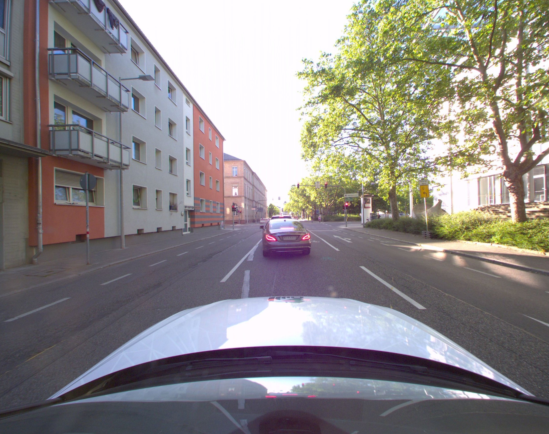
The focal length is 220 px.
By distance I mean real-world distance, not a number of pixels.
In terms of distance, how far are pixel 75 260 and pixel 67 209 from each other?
6.61 ft

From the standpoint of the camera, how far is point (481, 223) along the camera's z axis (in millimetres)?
10357

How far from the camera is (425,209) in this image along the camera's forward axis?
52.3 feet

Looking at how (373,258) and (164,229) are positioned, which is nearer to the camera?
(373,258)

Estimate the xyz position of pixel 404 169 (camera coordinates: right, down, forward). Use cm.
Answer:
(1132, -407, 1830)

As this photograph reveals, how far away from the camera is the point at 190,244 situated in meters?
13.8

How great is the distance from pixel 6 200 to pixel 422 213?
20.5 m

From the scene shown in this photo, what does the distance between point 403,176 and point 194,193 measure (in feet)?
64.8

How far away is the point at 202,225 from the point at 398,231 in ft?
59.8

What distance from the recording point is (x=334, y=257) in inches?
308

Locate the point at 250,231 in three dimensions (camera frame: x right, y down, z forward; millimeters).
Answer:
(-2540, 1571, 23268)

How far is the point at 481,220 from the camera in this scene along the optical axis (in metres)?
10.6

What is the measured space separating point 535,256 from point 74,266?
15385 mm

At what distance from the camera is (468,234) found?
9.95m

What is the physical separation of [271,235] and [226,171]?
137 feet

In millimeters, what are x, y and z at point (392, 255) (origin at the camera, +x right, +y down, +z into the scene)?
(4477, 1438, 8008)

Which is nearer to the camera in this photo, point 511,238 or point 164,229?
point 511,238

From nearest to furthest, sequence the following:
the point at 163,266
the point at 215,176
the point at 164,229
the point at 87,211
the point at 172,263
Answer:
the point at 163,266, the point at 172,263, the point at 87,211, the point at 164,229, the point at 215,176

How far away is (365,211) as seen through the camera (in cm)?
2933

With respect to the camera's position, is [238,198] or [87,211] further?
[238,198]

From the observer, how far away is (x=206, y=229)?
23.7 metres

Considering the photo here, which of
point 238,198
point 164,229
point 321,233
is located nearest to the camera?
point 164,229

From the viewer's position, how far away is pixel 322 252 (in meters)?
8.97
